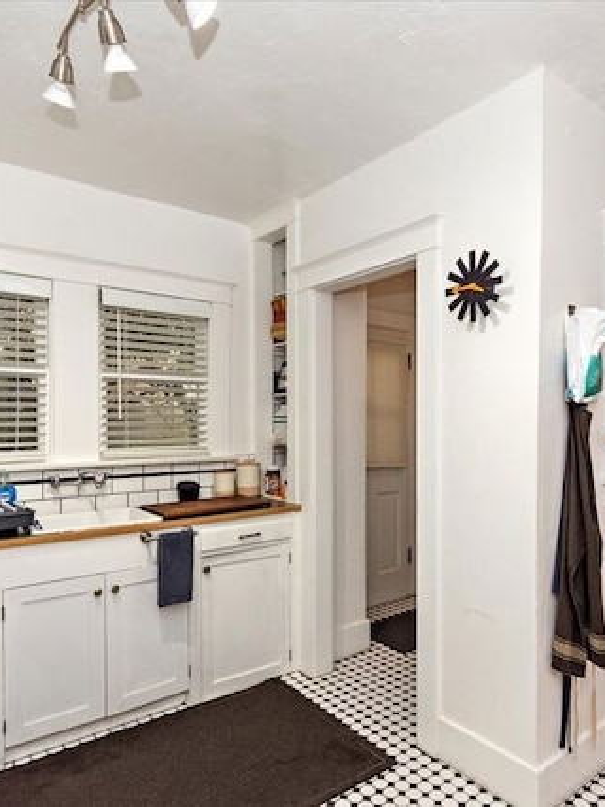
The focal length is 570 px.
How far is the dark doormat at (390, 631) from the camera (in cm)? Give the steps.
Edge pixels: (369, 631), (416, 631)
Real span ≈ 30.5 cm
Span in the image = 416 - 369 = 47 px
Distance from the camera = focal length * real span / span in the image = 570 * 30.5 / 47 = 369.9 cm
